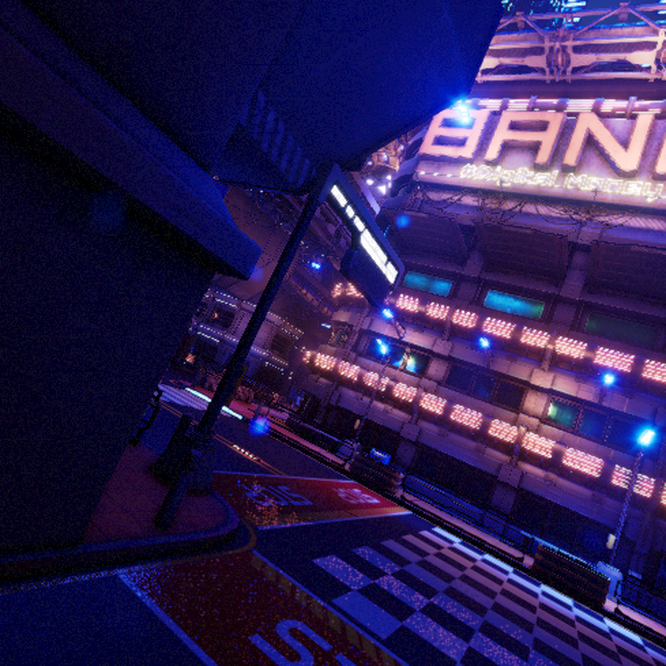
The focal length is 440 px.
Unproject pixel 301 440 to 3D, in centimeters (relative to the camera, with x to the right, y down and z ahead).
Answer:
(-158, 546, 2279)

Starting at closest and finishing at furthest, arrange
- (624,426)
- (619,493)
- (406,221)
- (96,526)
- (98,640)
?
(98,640) < (96,526) < (619,493) < (624,426) < (406,221)

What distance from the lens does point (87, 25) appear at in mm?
3886

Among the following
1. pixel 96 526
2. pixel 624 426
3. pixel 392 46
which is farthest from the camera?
pixel 624 426

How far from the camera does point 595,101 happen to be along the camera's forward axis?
22824 mm

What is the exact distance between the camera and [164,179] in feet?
13.7

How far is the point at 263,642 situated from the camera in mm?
5093

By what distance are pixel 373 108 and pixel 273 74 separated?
258cm

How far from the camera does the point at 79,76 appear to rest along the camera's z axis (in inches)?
147

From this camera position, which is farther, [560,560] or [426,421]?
[426,421]

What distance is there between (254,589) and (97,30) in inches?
266

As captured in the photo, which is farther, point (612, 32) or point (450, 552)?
point (612, 32)

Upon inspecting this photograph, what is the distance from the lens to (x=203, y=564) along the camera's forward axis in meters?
6.22

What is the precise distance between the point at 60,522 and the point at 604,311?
75.3 feet

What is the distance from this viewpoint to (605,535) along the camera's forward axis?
18.5 m

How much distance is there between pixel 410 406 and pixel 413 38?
17139mm

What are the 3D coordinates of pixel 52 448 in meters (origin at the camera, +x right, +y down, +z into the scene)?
(-2.75, 1.12, 4.41)

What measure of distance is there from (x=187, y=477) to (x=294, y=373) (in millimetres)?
53593

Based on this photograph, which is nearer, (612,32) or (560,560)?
(560,560)

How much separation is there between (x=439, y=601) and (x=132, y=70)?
32.9 feet

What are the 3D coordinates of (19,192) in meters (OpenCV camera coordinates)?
(-2.53, -1.14, 3.52)

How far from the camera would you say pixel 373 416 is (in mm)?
23749

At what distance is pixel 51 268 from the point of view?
388cm
